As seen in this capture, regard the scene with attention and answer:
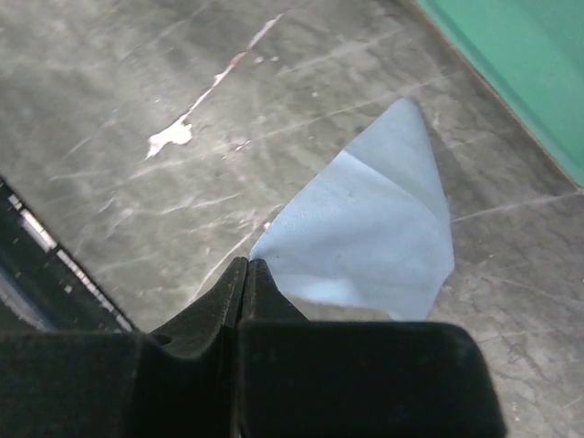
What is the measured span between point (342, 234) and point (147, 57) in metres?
0.156

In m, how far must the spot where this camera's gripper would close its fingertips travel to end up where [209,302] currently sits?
0.053

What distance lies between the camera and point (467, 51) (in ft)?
0.620

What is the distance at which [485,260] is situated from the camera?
22.4cm

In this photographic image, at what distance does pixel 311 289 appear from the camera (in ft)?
0.575

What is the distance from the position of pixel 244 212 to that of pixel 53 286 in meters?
0.169

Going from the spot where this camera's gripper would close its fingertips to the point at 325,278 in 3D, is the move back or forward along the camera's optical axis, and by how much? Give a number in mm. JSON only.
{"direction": "forward", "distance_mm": 28}

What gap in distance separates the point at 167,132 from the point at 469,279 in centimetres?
19.6

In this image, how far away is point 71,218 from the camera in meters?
0.270

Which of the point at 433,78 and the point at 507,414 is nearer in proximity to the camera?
the point at 433,78

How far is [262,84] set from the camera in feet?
0.716

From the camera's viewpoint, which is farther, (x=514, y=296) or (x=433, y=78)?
(x=514, y=296)

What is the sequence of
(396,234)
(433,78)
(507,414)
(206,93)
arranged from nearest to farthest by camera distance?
(396,234) < (433,78) < (206,93) < (507,414)

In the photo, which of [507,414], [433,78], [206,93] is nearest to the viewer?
[433,78]

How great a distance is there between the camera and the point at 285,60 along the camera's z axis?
0.697 feet

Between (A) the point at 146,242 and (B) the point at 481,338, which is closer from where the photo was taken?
(B) the point at 481,338

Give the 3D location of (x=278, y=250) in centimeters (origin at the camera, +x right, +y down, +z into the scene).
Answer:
(-0.6, 1.3, 16.3)

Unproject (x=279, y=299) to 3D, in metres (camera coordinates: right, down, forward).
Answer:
(-0.003, 0.020, 0.098)

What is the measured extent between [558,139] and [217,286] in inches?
7.13

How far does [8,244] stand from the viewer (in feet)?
0.939

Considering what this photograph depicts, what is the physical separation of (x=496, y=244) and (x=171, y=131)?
19.6 centimetres

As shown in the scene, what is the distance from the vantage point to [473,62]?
187mm

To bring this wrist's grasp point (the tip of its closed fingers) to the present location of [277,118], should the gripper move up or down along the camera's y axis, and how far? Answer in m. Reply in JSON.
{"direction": "up", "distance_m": 0.075}

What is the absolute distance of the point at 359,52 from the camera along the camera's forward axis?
8.05 inches

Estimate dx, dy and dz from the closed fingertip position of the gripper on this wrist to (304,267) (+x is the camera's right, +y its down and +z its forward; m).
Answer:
(0.021, 0.003, 0.022)

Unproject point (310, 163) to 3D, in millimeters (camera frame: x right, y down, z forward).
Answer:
(10, -31, 226)

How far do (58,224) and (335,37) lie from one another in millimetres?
225
